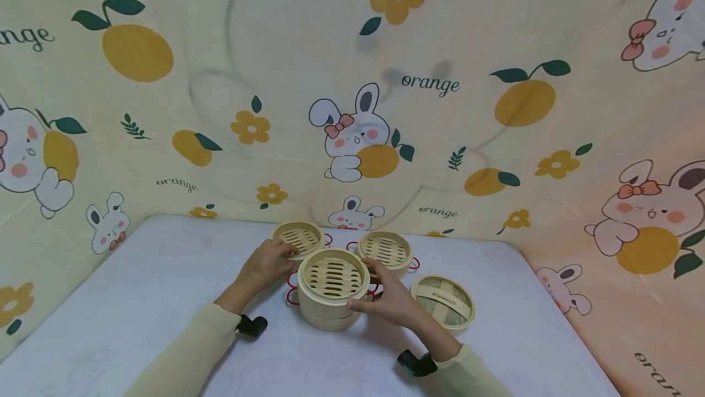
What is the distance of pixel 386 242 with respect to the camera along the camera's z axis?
656 millimetres

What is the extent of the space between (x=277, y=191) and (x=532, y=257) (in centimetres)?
66.8

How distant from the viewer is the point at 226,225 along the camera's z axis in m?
0.692

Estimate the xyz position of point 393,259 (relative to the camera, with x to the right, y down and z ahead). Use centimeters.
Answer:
(10.8, 15.5, 60.9)

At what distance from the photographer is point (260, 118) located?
1.519 feet

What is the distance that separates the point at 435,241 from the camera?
2.365ft

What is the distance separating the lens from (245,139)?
49.7cm

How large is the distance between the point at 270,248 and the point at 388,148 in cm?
31.4

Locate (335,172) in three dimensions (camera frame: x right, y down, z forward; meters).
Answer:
(-0.023, -0.061, 0.560)

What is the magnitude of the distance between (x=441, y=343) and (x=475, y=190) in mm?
367

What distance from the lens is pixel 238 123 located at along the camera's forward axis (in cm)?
46.9

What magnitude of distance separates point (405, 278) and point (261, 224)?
400 millimetres

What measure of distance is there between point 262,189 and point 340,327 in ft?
1.182

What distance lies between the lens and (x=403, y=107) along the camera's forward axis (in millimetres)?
456

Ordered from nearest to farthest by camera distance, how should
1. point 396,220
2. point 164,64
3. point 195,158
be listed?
point 164,64 < point 195,158 < point 396,220

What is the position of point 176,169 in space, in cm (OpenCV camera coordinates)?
(-37.1, -7.0, 57.4)

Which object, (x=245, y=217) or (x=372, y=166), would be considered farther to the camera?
(x=245, y=217)

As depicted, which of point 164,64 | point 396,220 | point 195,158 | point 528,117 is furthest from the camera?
point 396,220

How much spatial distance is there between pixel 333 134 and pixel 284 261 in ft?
0.980

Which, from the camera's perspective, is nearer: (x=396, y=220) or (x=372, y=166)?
(x=372, y=166)

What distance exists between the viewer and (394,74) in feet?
1.359

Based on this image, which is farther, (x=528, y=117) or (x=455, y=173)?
(x=455, y=173)

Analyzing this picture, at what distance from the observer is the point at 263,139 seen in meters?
0.496
